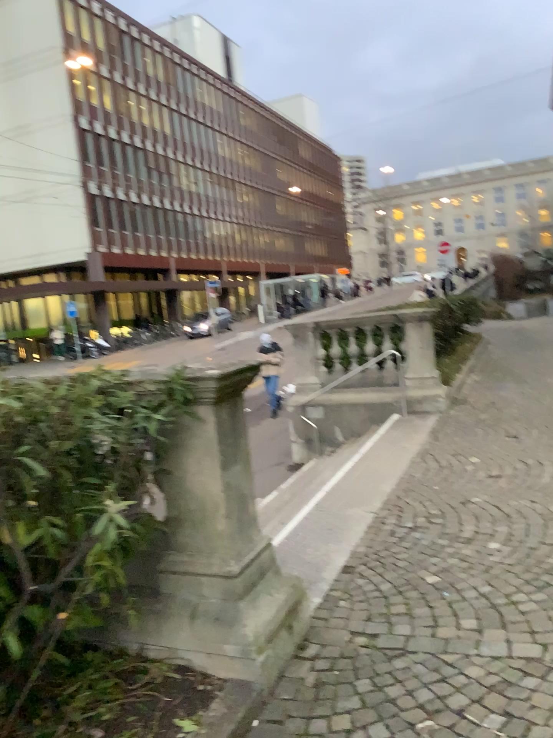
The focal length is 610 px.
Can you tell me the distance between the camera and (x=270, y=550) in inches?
132

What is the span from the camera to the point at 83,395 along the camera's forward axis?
8.55ft

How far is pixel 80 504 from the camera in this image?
90.0 inches

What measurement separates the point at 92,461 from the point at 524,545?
283 cm

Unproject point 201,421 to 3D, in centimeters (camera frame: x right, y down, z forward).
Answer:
(-35, 28, 286)

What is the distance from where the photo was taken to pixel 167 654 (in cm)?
279

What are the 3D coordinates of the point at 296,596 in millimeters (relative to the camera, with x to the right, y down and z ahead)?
(114, 1250, 3234)

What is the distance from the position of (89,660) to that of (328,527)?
2.12 metres

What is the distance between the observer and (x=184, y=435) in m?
2.86

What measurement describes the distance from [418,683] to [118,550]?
55.1 inches

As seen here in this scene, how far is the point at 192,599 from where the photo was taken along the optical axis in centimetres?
282

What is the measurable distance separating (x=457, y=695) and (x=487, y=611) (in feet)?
2.52

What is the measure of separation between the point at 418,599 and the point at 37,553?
6.61ft

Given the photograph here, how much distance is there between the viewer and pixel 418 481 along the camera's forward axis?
16.3 ft

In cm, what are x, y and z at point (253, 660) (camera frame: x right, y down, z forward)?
(-10, 137, 279)

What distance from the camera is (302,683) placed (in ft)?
8.93

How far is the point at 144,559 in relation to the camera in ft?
9.30
